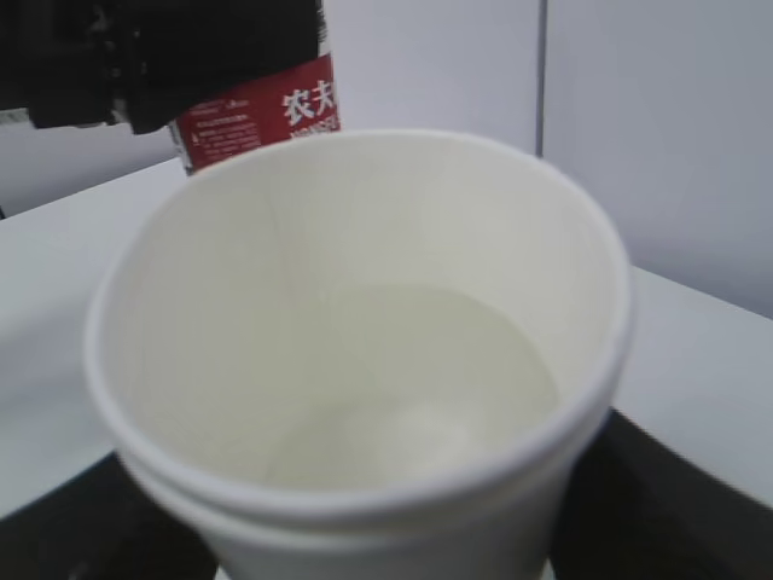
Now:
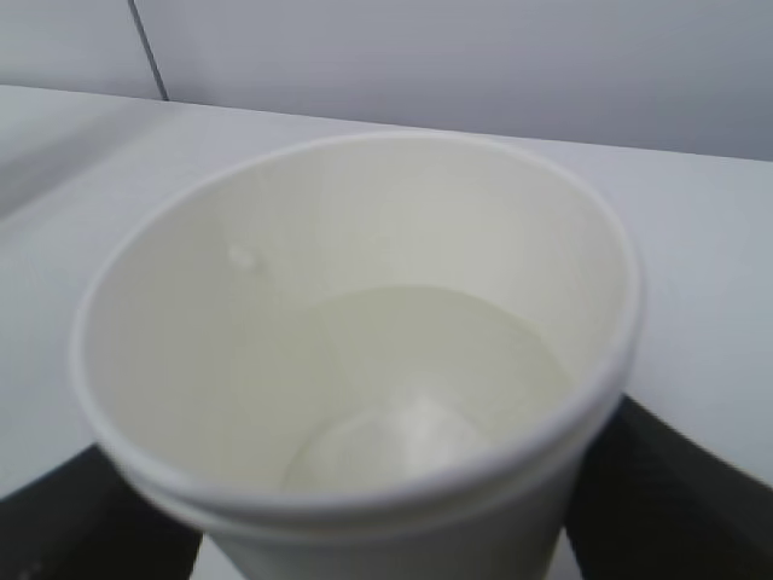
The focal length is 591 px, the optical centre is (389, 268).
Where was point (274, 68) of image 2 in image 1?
[679, 231]
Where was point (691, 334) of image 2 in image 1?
out of view
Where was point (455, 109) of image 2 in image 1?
out of view
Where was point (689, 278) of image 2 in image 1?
out of view
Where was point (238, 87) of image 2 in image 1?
[625, 235]
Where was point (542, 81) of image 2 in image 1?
out of view
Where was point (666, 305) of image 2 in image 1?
out of view
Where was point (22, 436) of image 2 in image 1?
out of view
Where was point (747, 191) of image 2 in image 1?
out of view
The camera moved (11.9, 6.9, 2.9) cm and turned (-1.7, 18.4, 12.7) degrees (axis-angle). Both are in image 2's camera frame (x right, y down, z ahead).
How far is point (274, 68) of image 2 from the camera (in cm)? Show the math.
Same point in image 1: (679, 231)
Lens distortion: small
With the camera's turn undone = (679, 231) rotated by (1.7, -18.4, -12.7) degrees = (456, 180)
Disparity in x = 456 − 274 = 182 px
Pixels from centre = 456 − 389 = 67 px
Depth = (focal length × move right − pixels from centre × move ahead) ÷ disparity = (591 × 11.9 − 67 × 2.9) ÷ 182 = (7032.9 − 194.3) ÷ 182 = 6838.6 ÷ 182 = 37.6 cm
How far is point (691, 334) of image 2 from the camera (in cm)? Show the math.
Same point in image 1: out of view, so can't triangulate
Depth by eye ≈ 17.7 cm
